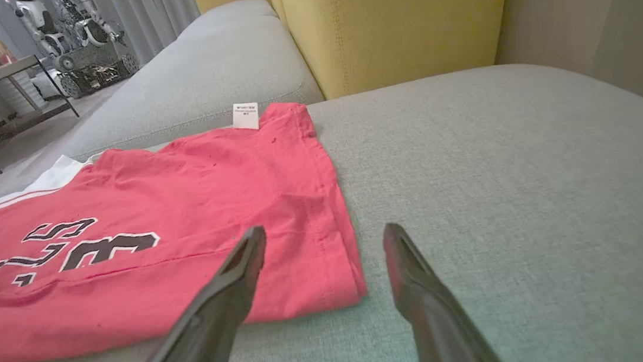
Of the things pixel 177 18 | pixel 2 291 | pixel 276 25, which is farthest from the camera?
pixel 177 18

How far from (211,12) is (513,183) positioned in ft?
8.395

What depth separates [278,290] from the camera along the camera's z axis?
6.03 inches

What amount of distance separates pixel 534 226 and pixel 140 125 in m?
0.634

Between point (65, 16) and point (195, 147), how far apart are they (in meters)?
3.582

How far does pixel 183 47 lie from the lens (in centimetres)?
104.1

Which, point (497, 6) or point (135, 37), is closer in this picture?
point (497, 6)

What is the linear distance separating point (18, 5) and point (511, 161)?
4039 millimetres

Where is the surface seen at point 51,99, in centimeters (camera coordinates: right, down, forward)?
(-268.1, -81.0, 288.7)

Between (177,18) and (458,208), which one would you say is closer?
(458,208)

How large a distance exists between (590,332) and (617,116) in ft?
0.721

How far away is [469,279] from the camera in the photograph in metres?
0.149

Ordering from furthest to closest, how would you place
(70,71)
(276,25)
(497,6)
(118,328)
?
(70,71) > (276,25) > (497,6) > (118,328)

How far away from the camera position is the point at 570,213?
6.71 inches

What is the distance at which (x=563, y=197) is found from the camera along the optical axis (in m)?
0.181

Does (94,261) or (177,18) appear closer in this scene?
(94,261)

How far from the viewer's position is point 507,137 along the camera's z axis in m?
0.242

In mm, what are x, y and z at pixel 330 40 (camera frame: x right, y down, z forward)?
(15, -233, 512)

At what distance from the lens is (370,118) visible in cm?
31.3

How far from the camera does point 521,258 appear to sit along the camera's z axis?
153 millimetres

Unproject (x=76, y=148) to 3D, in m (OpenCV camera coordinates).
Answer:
(-0.482, -0.065, 0.569)

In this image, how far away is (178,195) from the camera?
24.4cm

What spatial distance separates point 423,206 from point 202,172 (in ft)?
0.641
